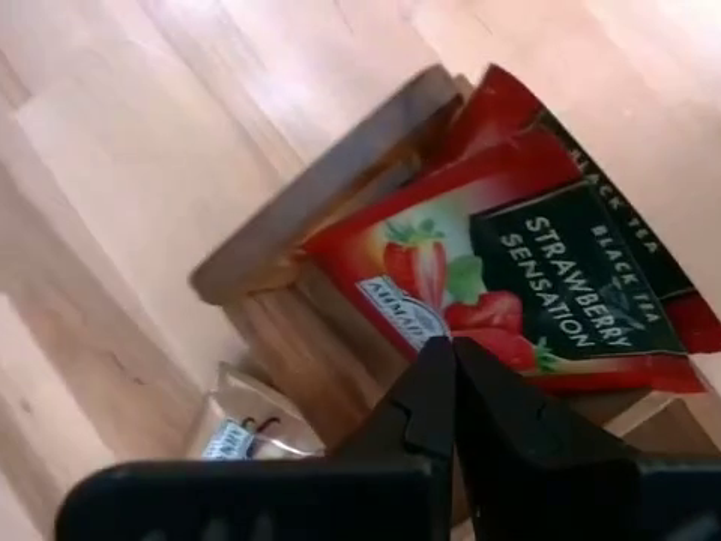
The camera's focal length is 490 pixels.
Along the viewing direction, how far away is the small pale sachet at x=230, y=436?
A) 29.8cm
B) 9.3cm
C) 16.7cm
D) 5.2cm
C
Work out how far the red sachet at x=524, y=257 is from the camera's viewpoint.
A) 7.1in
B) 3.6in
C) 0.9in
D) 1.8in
B
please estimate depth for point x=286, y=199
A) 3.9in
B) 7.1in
A
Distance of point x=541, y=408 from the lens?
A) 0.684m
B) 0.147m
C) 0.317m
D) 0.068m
D
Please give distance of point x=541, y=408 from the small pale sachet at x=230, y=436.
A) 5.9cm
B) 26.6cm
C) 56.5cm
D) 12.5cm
D
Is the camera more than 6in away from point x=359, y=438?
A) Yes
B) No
B
